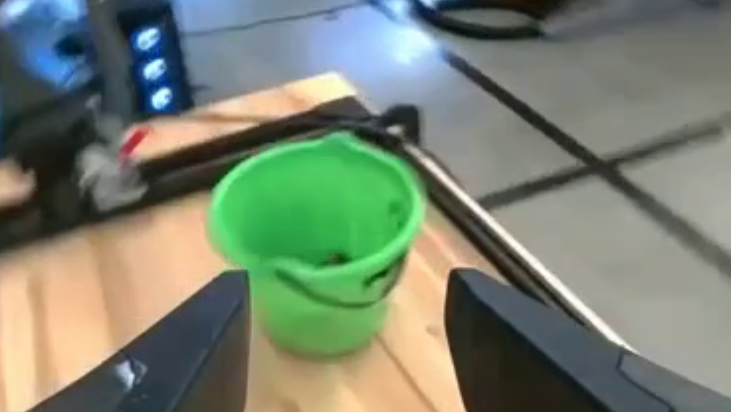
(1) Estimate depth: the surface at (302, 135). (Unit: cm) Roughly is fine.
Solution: Somewhere near 81 centimetres.
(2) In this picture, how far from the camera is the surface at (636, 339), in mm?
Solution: 1626 millimetres.
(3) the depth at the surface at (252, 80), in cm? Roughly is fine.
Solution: It's roughly 273 centimetres from the lens.
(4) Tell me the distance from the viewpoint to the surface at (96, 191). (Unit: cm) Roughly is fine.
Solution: I'd estimate 69 centimetres.
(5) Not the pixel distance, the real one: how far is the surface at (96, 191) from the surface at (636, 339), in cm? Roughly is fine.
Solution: 138 centimetres
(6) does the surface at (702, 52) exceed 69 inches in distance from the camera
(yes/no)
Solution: Yes.
